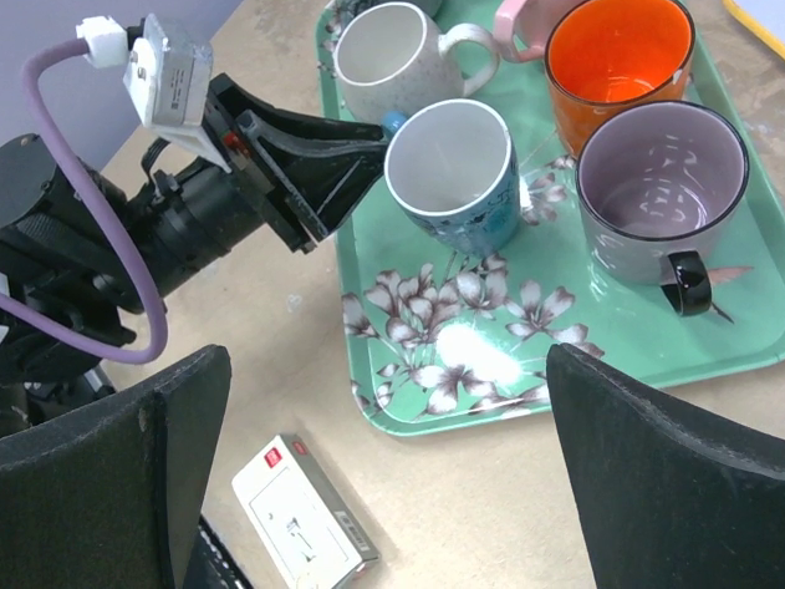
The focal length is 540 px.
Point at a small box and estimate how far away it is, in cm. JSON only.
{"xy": [311, 533], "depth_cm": 36.7}
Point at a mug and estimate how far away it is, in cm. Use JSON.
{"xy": [663, 166], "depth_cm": 35.6}
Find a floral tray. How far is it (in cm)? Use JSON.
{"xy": [454, 320], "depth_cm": 40.9}
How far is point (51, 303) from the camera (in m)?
0.307
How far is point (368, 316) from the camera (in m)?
0.437
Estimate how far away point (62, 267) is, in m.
0.292
